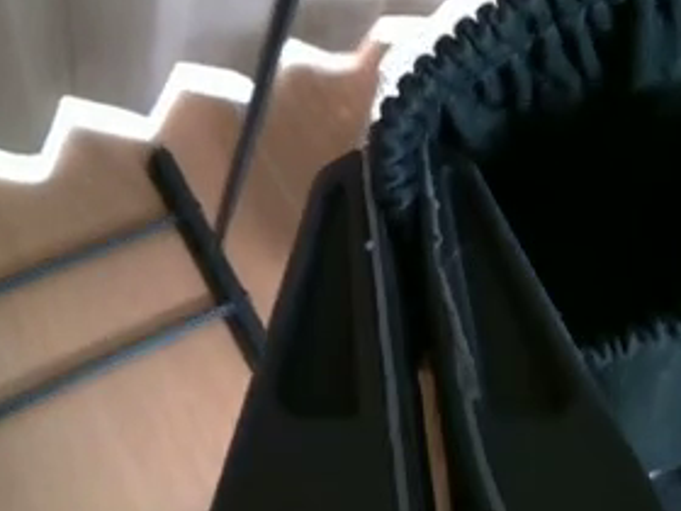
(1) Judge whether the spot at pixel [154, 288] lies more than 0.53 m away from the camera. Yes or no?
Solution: Yes
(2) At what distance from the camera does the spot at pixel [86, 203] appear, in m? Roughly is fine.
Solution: 1.18 m
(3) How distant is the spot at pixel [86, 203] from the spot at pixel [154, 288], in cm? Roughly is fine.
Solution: 17 cm
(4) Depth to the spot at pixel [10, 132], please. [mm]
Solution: 1045 mm
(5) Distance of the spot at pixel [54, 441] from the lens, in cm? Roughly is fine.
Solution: 105 cm
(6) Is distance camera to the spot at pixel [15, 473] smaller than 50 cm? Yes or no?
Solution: No
